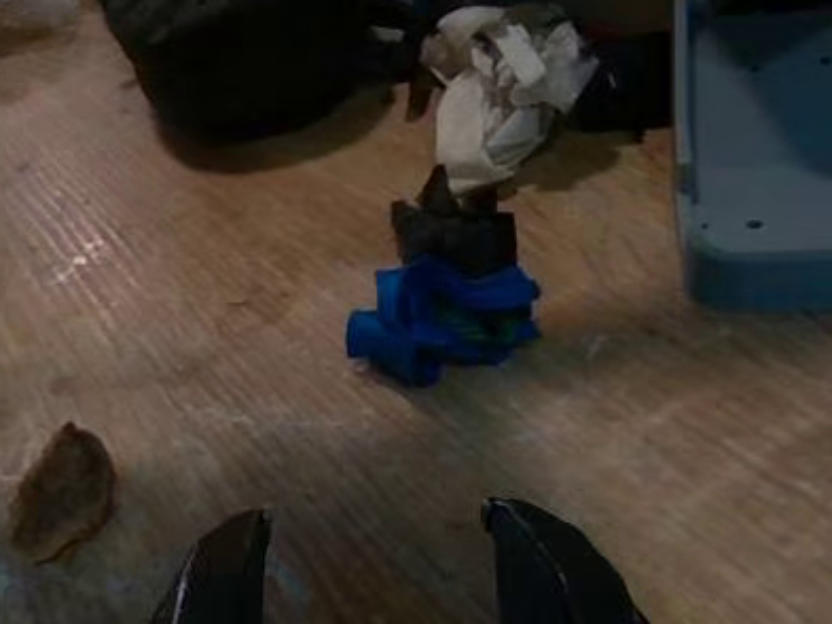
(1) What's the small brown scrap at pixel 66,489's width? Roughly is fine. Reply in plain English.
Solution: Measured across, the small brown scrap at pixel 66,489 comes to 18 millimetres.
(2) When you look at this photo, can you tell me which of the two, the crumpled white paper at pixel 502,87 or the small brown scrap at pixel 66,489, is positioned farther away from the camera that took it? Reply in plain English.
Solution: For the crumpled white paper at pixel 502,87 versus the small brown scrap at pixel 66,489, the deeper object is the crumpled white paper.
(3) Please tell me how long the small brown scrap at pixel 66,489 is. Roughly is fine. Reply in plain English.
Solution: The true length of the small brown scrap at pixel 66,489, not its pixel size, is 25 millimetres.
